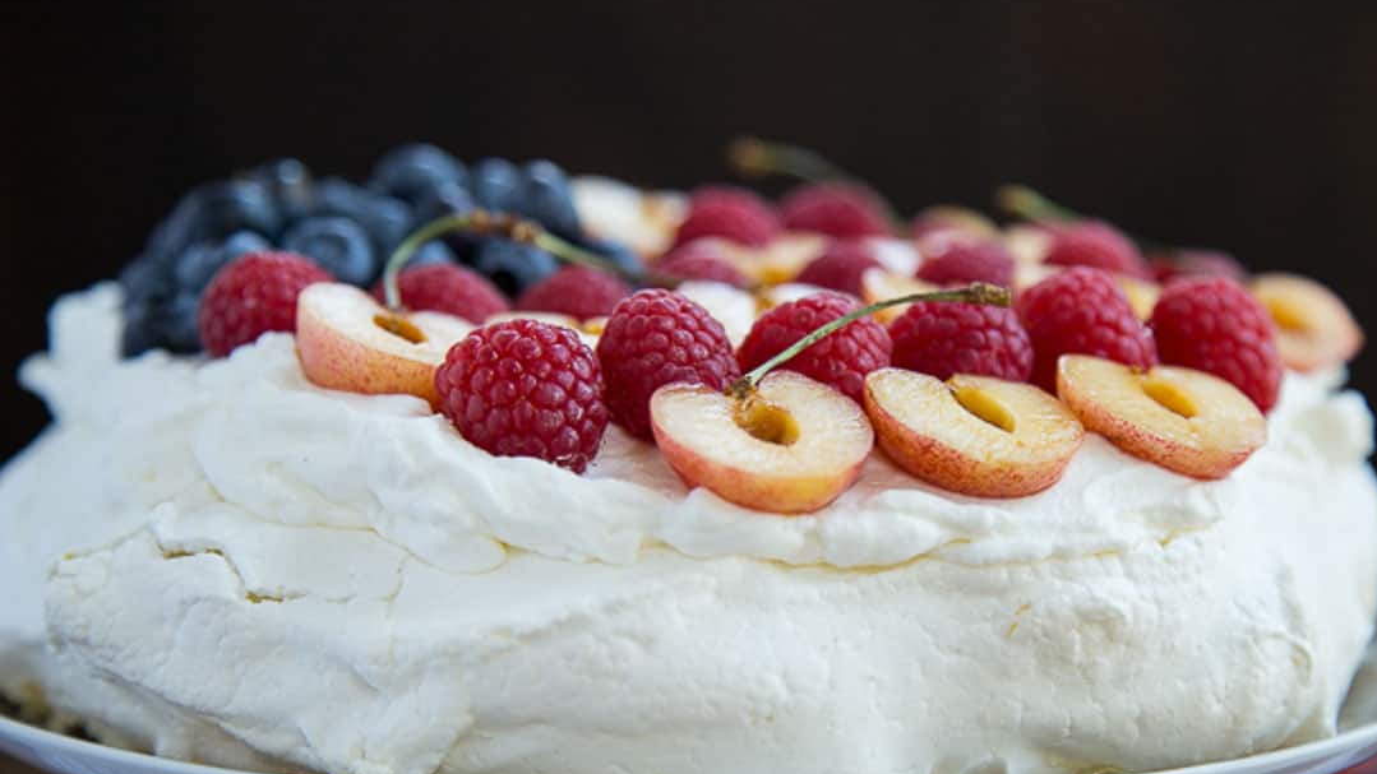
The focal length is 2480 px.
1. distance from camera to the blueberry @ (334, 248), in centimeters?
~32.1 centimeters
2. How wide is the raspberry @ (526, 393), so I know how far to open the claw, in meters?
~0.018 meters
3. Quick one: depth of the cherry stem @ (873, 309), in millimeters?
~267 millimeters
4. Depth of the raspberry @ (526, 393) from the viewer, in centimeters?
~25.9 centimeters
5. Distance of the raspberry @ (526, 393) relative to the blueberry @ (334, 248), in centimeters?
~7.2 centimeters
